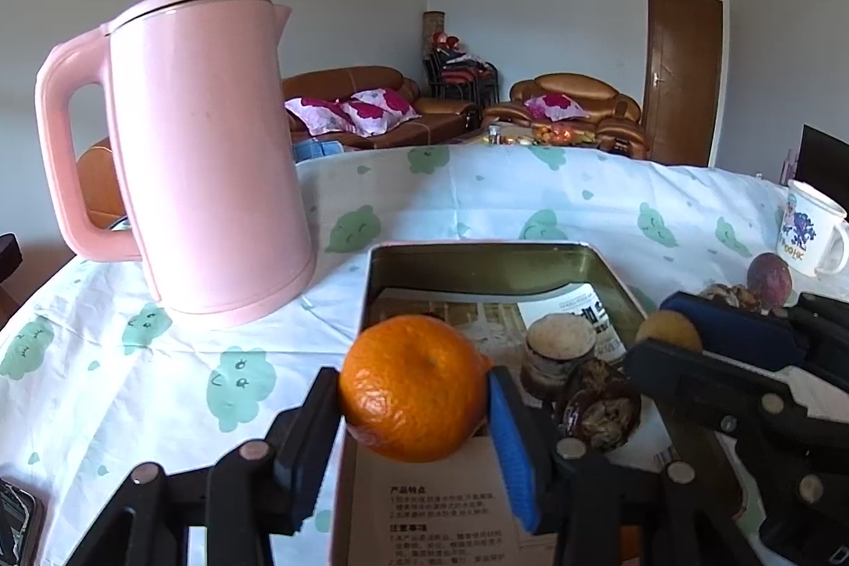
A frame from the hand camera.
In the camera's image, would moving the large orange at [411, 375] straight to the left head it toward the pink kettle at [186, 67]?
Yes.

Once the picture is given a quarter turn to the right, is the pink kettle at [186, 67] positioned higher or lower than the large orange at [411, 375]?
Higher.

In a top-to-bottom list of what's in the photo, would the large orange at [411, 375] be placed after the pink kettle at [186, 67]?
Yes.

